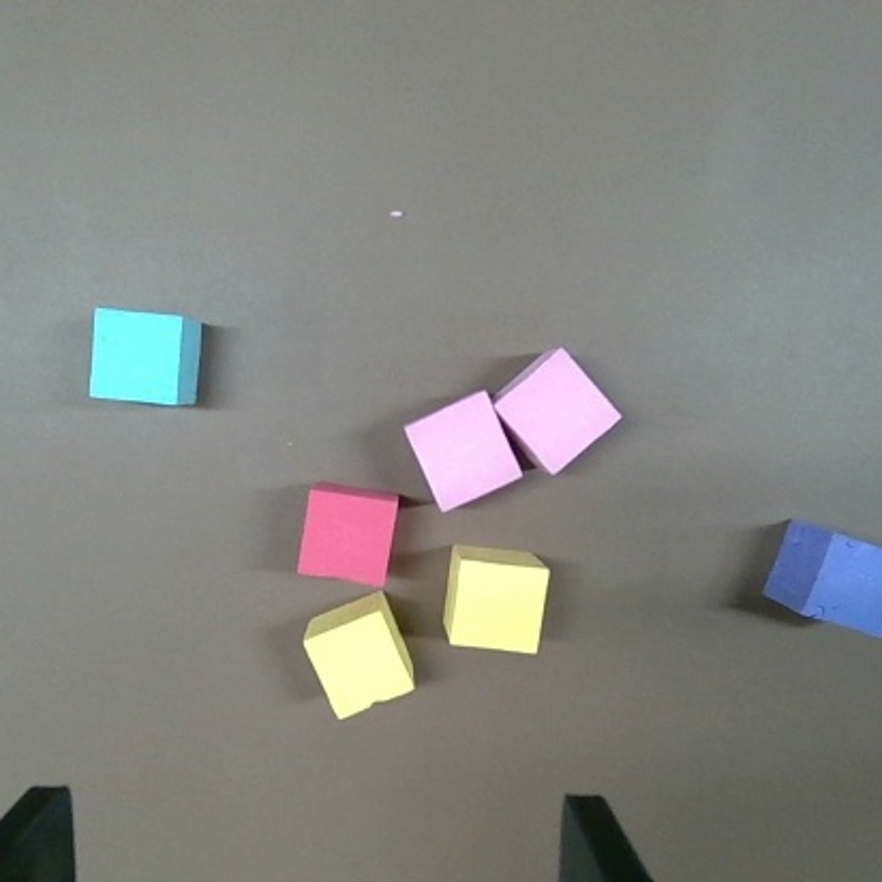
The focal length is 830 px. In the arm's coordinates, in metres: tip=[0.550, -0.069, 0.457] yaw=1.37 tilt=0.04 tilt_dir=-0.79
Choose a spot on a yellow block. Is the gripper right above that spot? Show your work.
Yellow block: pixel (356, 651)
Spot straight below the gripper: (369, 542)
Gap right in the image ≈ -0.010 m
Gap up in the image ≈ -0.077 m
Image right, in the arm's axes = (cos(yaw), sin(yaw)) = (cos(1.37), sin(1.37)) = (0.199, 0.980)
Image up, in the arm's axes = (-sin(yaw), cos(yaw)) = (-0.980, 0.199)
Move = gap right · image right + gap up · image up = -0.010 · (0.199, 0.980) + (-0.077) · (-0.980, 0.199) = (0.073, -0.025) m
New position = tip + move = (0.550, -0.069) + (0.073, -0.025) = (0.623, -0.094) m
Length of the move = √(0.073² + (-0.025)²) = 0.077 m
Lined up (within 0.02 m)? 0.077 ≥ 0.02, so no
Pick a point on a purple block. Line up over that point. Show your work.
Purple block: pixel (461, 448)
Spot straight below the gripper: (369, 542)
Gap right in the image ≈ 0.064 m
Gap up in the image ≈ 0.064 m
Image right, in the arm's axes = (cos(yaw), sin(yaw)) = (cos(1.37), sin(1.37)) = (0.199, 0.980)
Image up, in the arm's axes = (-sin(yaw), cos(yaw)) = (-0.980, 0.199)
Move = gap right · image right + gap up · image up = 0.064 · (0.199, 0.980) + 0.064 · (-0.980, 0.199) = (-0.050, 0.075) m
New position = tip + move = (0.550, -0.069) + (-0.050, 0.075) = (0.500, 0.006) m
Length of the move = √((-0.050)² + 0.075²) = 0.090 m
Lined up before moving (within 0.02 m)? 0.090 ≥ 0.02, so no
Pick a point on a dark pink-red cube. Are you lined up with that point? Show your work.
Dark pink-red cube: pixel (352, 523)
Spot straight below the gripper: (369, 542)
Gap right in the image ≈ -0.011 m
Gap up in the image ≈ 0.014 m
Image right, in the arm's axes = (cos(yaw), sin(yaw)) = (cos(1.37), sin(1.37)) = (0.199, 0.980)
Image up, in the arm's axes = (-sin(yaw), cos(yaw)) = (-0.980, 0.199)
Move = gap right · image right + gap up · image up = -0.011 · (0.199, 0.980) + 0.014 · (-0.980, 0.199) = (-0.016, -0.008) m
New position = tip + move = (0.550, -0.069) + (-0.016, -0.008) = (0.534, -0.077) m
Length of the move = √((-0.016)² + (-0.008)²) = 0.018 m
Lined up (within 0.02 m)? 0.018 < 0.02, so yes
